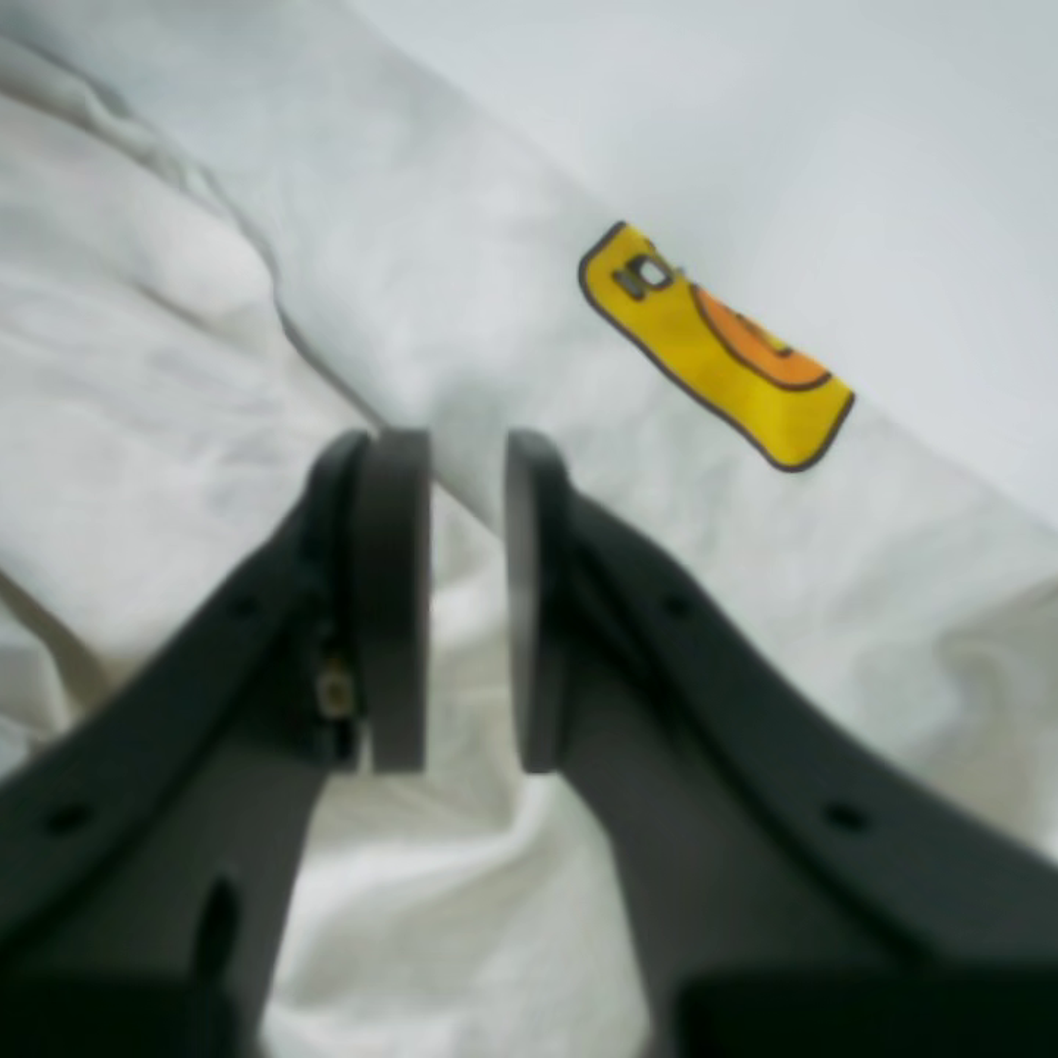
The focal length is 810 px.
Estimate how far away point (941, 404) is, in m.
0.217
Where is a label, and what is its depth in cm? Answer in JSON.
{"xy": [711, 343], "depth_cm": 21.2}
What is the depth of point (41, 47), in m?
0.200
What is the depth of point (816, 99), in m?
0.224
